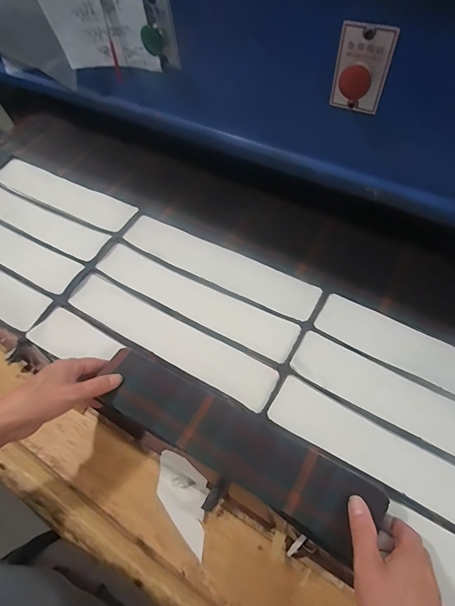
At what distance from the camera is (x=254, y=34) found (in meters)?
0.46

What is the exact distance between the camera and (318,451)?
0.39 m

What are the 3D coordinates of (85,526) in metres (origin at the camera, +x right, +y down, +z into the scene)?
(-0.177, 0.280, 0.413)

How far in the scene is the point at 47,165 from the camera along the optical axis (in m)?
0.76

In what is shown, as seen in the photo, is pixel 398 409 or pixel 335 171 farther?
pixel 335 171

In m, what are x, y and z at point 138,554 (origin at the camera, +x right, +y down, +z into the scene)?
(-0.108, 0.303, 0.400)

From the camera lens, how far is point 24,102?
933 millimetres

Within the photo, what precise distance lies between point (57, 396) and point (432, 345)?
0.49 meters

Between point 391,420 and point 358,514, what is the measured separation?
5.33 inches

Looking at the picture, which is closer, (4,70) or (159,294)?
(159,294)

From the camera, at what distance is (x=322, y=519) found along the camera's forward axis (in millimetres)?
355

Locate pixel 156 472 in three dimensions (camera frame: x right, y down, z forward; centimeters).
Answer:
(-9.6, 23.2, 45.2)

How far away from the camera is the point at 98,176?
731 mm

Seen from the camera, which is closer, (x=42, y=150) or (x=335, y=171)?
(x=335, y=171)

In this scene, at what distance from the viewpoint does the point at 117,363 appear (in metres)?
0.45

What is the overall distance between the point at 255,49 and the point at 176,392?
1.625 ft

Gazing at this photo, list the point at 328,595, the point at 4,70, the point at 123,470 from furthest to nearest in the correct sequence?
1. the point at 4,70
2. the point at 123,470
3. the point at 328,595

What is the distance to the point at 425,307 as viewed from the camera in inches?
19.33

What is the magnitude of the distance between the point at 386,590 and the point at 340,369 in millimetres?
240

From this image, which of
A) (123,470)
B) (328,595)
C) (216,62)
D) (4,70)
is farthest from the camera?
(4,70)

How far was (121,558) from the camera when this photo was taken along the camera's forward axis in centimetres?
39.3

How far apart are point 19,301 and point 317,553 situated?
0.57m

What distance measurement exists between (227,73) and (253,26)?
0.247 ft
